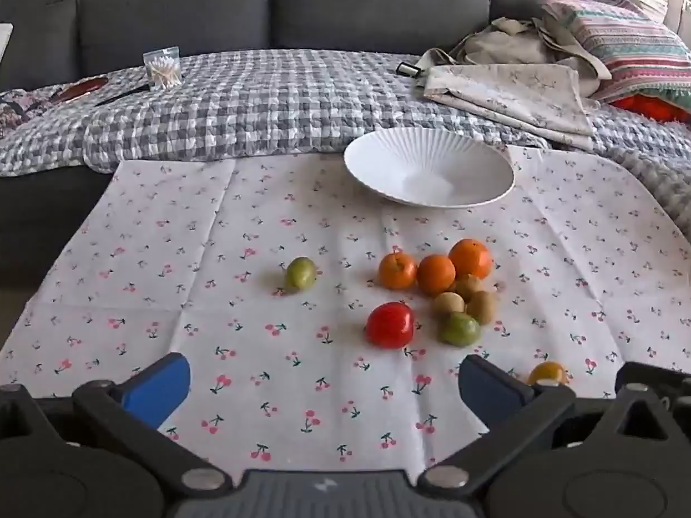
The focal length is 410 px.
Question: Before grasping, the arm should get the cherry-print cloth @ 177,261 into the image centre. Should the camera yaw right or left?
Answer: Left

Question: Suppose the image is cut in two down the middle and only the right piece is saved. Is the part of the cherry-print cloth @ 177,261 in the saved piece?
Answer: No

